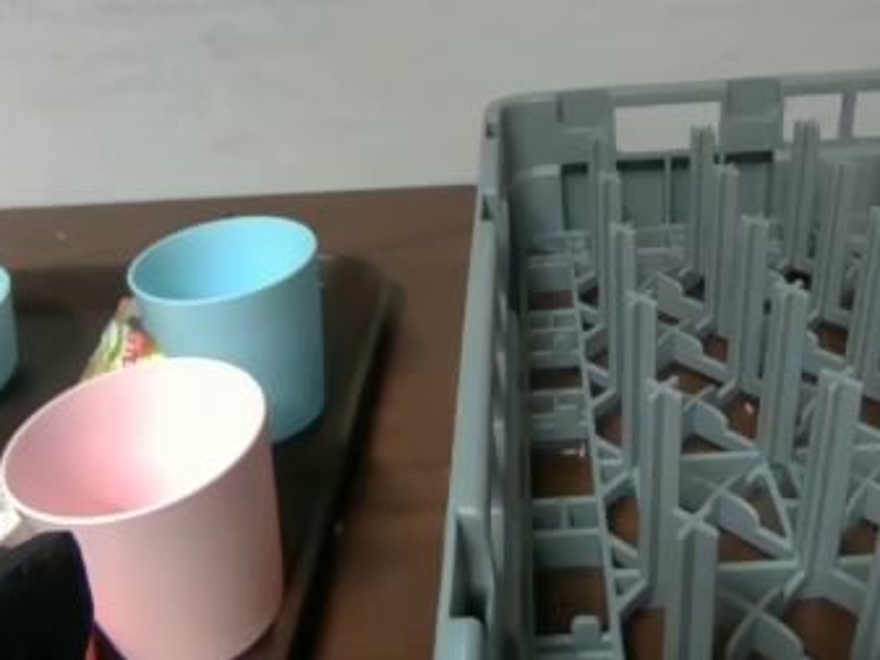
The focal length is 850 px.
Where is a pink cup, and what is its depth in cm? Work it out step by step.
Pixel: (134, 468)
Edges: (93, 382), (263, 629)
Apparent size = √((263 − 93)² + (629 − 382)²) = 300 px
Real size ≈ 9.9 cm
Depth = focal length × real size ÷ apparent size = 850 × 9.9 ÷ 300 = 28.1 cm
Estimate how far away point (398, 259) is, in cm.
53.3
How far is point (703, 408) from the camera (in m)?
0.350
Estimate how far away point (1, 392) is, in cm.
42.3
